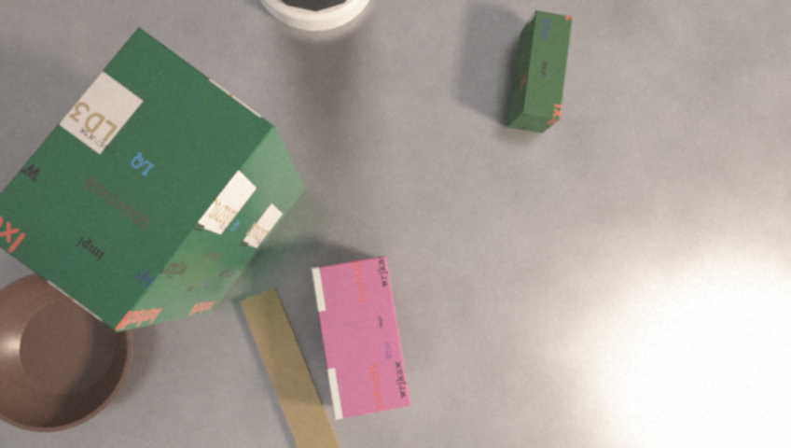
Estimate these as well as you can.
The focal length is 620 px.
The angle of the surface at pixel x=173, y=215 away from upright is 90°.
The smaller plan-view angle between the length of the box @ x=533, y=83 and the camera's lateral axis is 81°.
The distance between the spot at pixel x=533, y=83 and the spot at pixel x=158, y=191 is 256 mm.
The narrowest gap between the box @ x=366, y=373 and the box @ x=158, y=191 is 39 mm.
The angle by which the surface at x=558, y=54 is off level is 0°.
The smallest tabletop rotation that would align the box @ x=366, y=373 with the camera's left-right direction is 80°.
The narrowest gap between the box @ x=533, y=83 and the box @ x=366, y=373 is 130 mm.
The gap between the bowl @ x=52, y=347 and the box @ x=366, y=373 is 117 mm.
